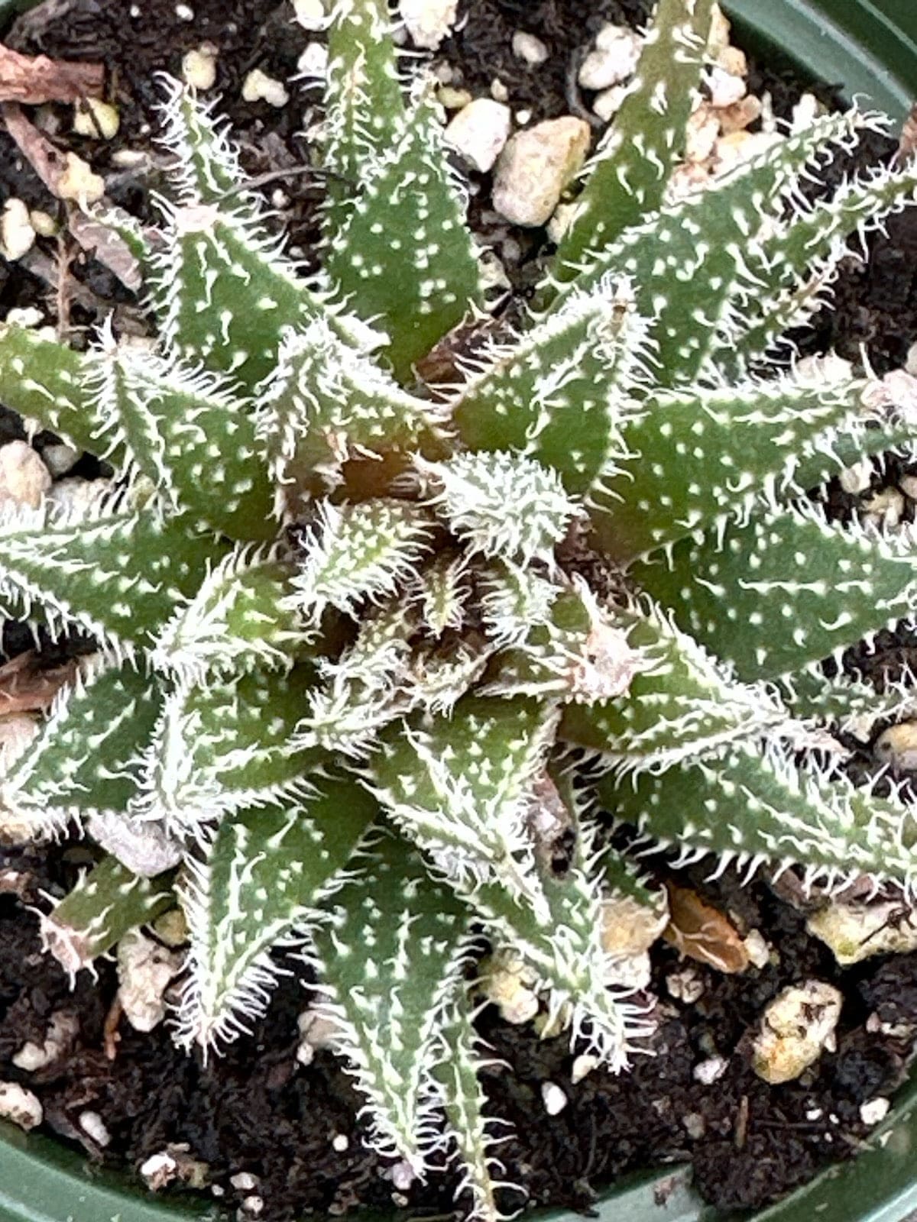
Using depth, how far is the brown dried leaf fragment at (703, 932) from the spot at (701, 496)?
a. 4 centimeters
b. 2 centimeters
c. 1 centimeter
a.
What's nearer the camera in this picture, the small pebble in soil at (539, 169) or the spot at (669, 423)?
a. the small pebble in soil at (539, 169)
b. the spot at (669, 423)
b.
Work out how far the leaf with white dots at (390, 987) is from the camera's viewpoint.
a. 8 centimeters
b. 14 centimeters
b.
